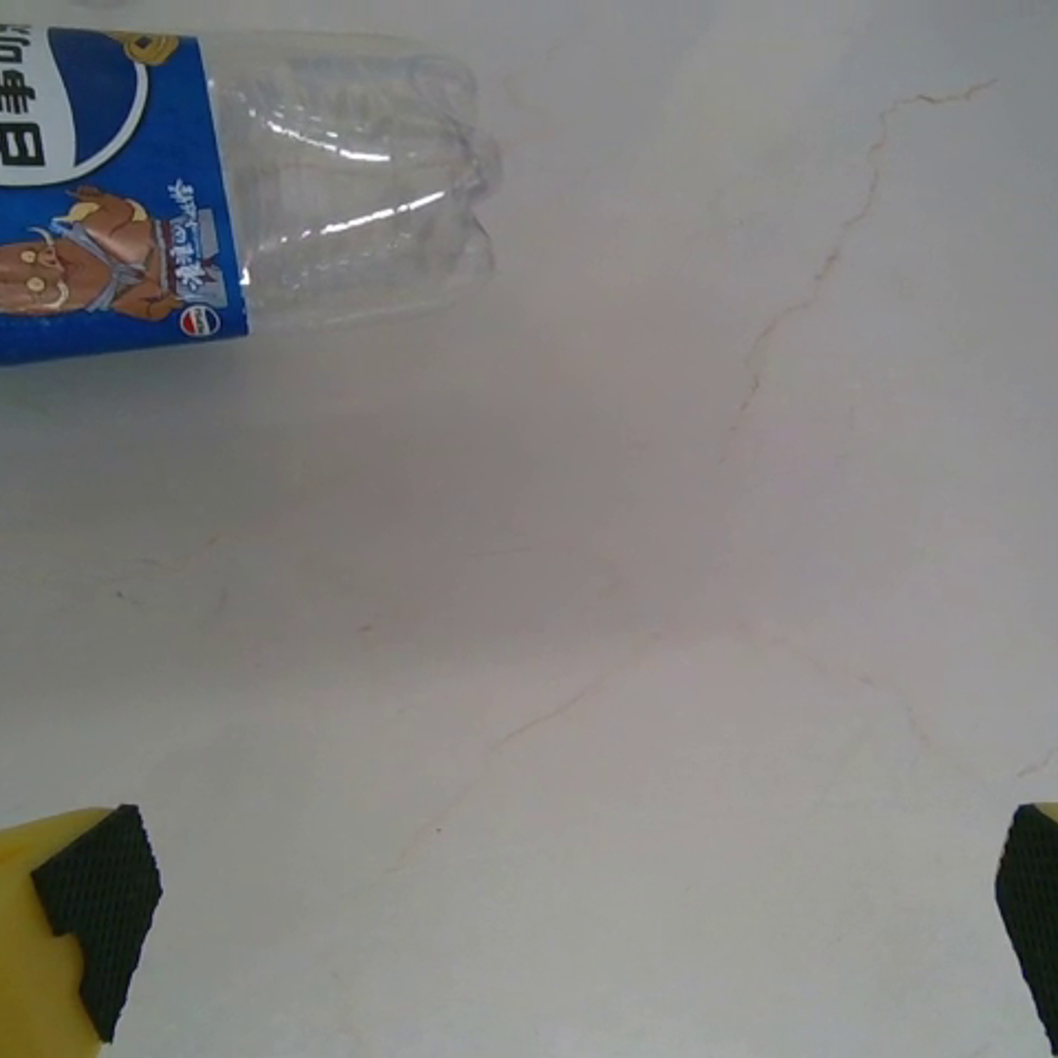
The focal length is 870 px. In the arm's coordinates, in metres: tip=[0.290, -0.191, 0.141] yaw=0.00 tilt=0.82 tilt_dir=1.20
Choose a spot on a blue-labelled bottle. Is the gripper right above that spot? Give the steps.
Blue-labelled bottle: at (137, 175)
Going straight down, the gripper lands at: (381, 821)
Offset right in the image ≈ -0.065 m
Offset up in the image ≈ 0.127 m
Image right, in the arm's axes = (cos(yaw), sin(yaw)) = (cos(0.00), sin(0.00)) = (1.000, 0.000)
Image up, in the arm's axes = (-sin(yaw), cos(yaw)) = (0.000, 1.000)
Move = offset right · image right + offset up · image up = -0.065 · (1.000, 0.000) + 0.127 · (0.000, 1.000) = (-0.065, 0.127) m
Target = tip + move = (0.290, -0.191) + (-0.065, 0.127) = (0.225, -0.064) m
Length of the move = √((-0.065)² + 0.127²) = 0.143 m
Lined up (within 0.02 m)? 0.143 ≥ 0.02, so no
